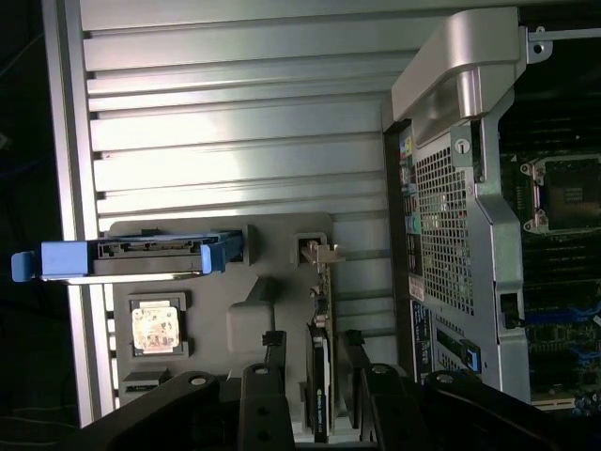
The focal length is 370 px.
**Question:** Tell me which of the spot at (250, 410) and the spot at (587, 220) is more distant from the lens.
Options: the spot at (250, 410) | the spot at (587, 220)
**Answer:** the spot at (587, 220)

**Question:** camera to the spot at (371, 197) distance pls
Options: 0.369 m | 0.787 m
**Answer:** 0.369 m

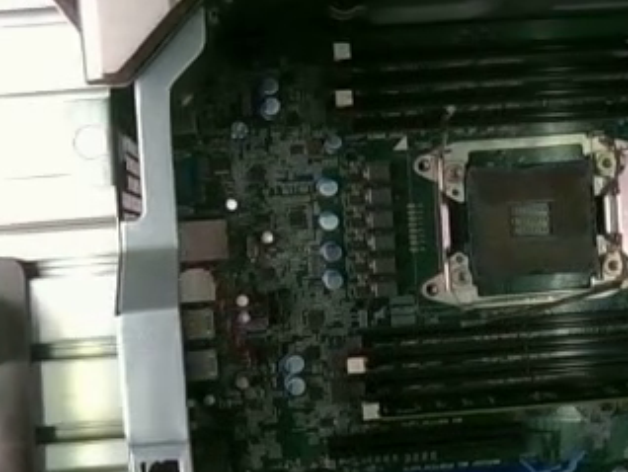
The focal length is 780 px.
**Question:** Tell me which of the spot at (26, 431) and the spot at (208, 469) is more distant from the lens.
Options: the spot at (208, 469) | the spot at (26, 431)
**Answer:** the spot at (26, 431)

**Question:** camera to the spot at (417, 218) distance pls
Options: 0.114 m | 0.201 m | 0.355 m
**Answer:** 0.355 m

